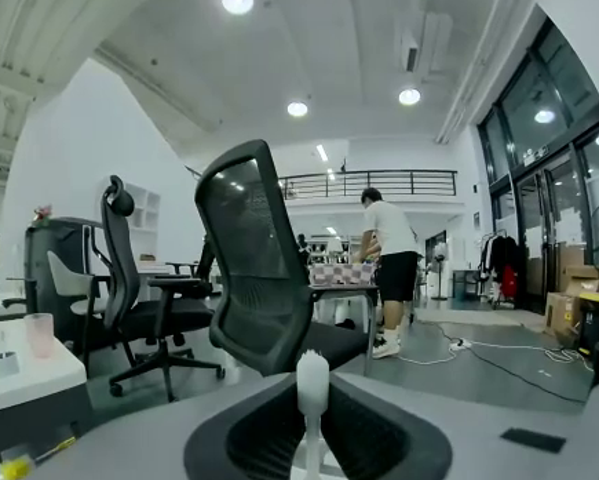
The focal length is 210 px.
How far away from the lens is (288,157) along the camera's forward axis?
7.690m

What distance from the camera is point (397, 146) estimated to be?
6094 millimetres

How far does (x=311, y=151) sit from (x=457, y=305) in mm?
6555

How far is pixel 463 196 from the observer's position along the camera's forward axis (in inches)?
198.96

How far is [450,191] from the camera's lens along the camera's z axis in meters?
5.414

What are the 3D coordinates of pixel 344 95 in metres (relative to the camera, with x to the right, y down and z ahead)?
(1.307, -4.432, 5.759)

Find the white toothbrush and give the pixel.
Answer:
(310, 393)

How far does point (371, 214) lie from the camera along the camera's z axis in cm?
189.8

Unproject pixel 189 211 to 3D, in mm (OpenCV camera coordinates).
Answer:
(-2295, -631, 4143)

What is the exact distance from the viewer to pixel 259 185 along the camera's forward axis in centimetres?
47.2

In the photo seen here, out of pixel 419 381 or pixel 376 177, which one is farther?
pixel 376 177

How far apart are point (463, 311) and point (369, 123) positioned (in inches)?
233.51

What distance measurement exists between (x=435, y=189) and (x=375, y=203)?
5094mm

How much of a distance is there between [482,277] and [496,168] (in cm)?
283.2

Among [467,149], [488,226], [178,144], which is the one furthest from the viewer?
[178,144]

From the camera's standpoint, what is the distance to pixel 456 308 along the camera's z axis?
329.3 centimetres

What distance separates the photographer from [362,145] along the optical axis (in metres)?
6.454

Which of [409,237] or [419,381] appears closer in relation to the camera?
[419,381]
